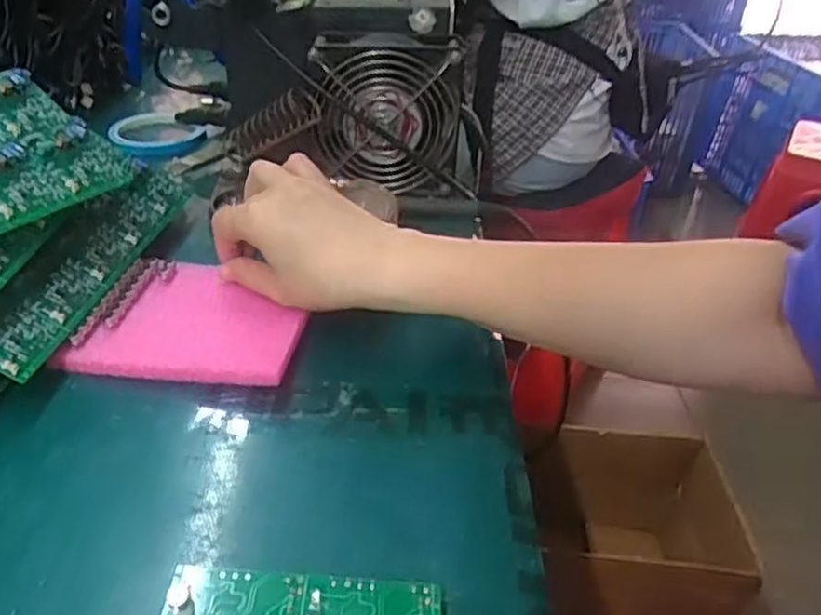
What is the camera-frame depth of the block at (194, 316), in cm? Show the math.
Opposite edges: (80, 328), (297, 344)
True size across the view ≈ 13.4 cm
Apparent size = √((297 − 80)² + (344 − 328)²) = 218 px
Focal length ≈ 700 px
Depth = focal length × true size / apparent size = 700 × 13.4 / 218 = 43.0 cm
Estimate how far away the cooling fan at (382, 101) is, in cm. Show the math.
Opposite edges: (315, 93), (461, 93)
True size across the view ≈ 12.0 cm
Apparent size = 461 − 315 = 146 px
Depth = focal length × true size / apparent size = 700 × 12.0 / 146 = 57.5 cm
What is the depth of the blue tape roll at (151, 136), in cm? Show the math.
Opposite edges: (107, 136), (207, 136)
True size across the view ≈ 9.6 cm
Apparent size = 207 − 107 = 100 px
Depth = focal length × true size / apparent size = 700 × 9.6 / 100 = 67.2 cm
